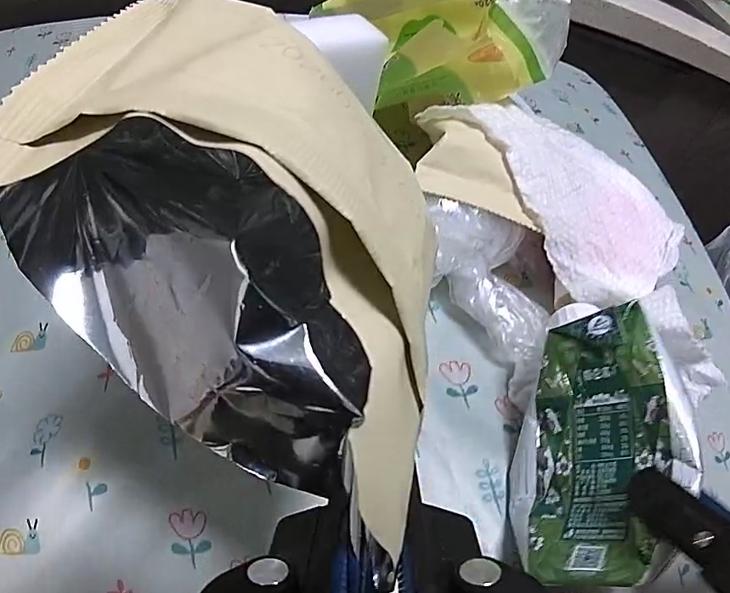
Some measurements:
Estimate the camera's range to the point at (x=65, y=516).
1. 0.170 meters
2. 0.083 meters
1
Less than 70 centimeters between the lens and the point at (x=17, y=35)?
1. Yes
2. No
1
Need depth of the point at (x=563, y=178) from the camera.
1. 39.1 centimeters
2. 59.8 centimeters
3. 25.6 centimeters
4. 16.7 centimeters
3
